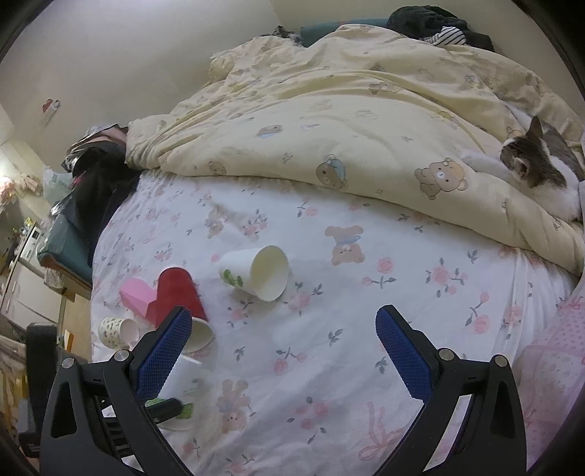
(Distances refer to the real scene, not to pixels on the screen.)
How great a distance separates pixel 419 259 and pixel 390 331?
0.182 metres

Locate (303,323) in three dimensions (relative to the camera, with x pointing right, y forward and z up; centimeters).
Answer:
(2.4, 26.4, -9.8)

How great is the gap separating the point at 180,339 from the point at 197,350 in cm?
24.1

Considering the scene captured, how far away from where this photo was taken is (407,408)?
150 millimetres

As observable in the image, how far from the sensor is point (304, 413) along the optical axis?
196 millimetres

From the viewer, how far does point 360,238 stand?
28.7 cm

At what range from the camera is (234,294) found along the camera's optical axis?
1.086 ft

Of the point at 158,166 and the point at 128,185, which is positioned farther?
the point at 128,185

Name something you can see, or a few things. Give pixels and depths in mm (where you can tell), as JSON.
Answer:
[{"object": "cat", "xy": [541, 165]}, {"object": "floral sheet", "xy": [329, 330], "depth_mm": 244}, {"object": "yellow quilt", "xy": [347, 128], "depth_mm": 318}]

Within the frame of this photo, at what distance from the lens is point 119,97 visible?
3.107 feet

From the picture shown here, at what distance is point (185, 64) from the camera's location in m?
1.019

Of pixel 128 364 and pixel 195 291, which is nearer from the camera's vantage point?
pixel 128 364

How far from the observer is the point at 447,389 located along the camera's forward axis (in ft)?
0.148

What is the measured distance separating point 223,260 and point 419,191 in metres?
0.276

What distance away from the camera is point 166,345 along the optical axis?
3.25 inches

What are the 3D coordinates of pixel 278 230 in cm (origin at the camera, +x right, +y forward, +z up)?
(-0.7, 34.8, 2.1)

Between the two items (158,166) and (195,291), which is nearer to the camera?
(195,291)

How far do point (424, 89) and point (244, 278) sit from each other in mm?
479
